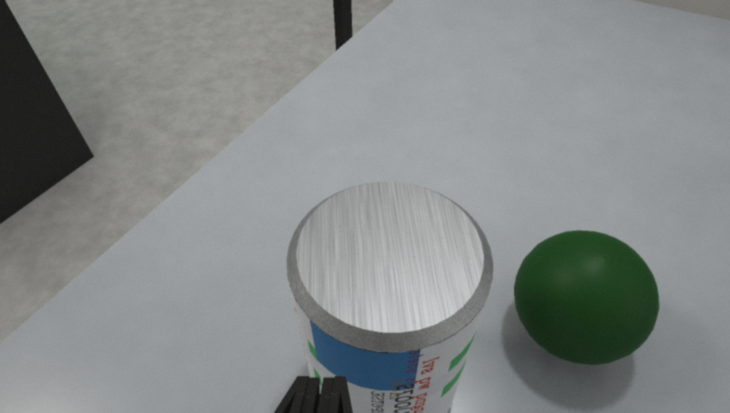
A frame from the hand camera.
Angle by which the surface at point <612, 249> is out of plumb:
78°
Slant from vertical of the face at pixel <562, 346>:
1°
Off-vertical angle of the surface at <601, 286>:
67°
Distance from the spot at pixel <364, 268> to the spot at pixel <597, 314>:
11.6 centimeters
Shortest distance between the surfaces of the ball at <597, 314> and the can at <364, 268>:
3.4 centimeters
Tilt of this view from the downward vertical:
42°
